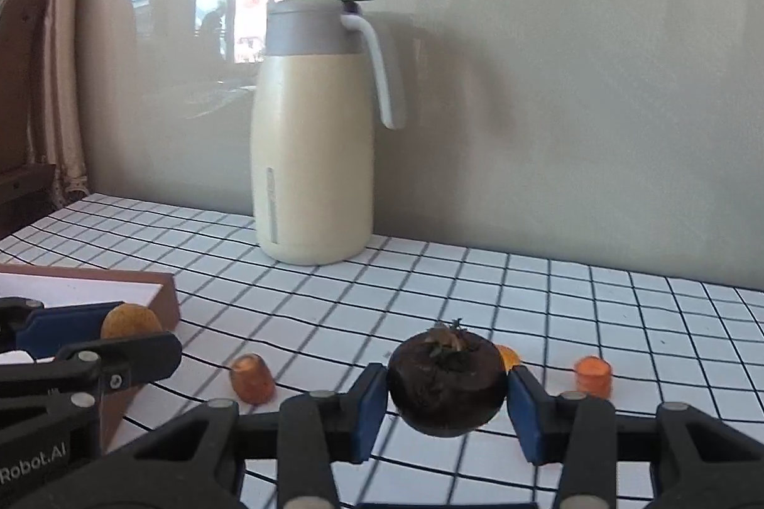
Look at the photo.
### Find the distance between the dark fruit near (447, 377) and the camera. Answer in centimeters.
about 13.5 cm

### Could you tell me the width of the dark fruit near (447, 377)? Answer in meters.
about 0.035 m

